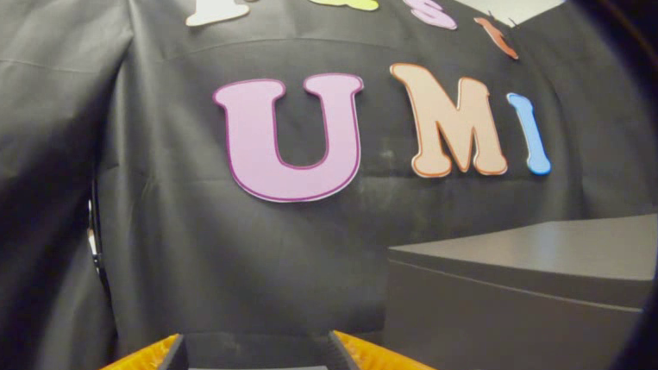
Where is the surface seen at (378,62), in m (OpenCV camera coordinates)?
(0.110, -0.276, 0.506)

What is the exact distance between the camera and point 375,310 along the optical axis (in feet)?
1.46

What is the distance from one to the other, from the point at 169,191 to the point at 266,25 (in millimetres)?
424

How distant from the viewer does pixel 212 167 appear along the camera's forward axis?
44.4 centimetres

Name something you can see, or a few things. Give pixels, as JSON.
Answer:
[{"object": "grey cabinet", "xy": [519, 305]}]

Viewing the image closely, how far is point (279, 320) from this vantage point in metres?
0.41

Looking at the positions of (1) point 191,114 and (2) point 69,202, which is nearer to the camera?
(2) point 69,202

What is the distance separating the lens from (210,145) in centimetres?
44.9

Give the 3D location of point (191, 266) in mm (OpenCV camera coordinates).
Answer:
(-221, 150, 401)

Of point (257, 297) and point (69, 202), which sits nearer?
point (69, 202)

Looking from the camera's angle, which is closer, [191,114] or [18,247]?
[18,247]

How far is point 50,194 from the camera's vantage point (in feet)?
0.77

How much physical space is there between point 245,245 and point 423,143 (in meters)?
0.37

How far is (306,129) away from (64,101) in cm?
38.8

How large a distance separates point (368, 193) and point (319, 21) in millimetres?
418

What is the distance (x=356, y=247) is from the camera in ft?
1.51

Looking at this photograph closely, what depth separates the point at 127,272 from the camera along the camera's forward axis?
0.32m

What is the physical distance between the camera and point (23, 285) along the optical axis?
6.41 inches
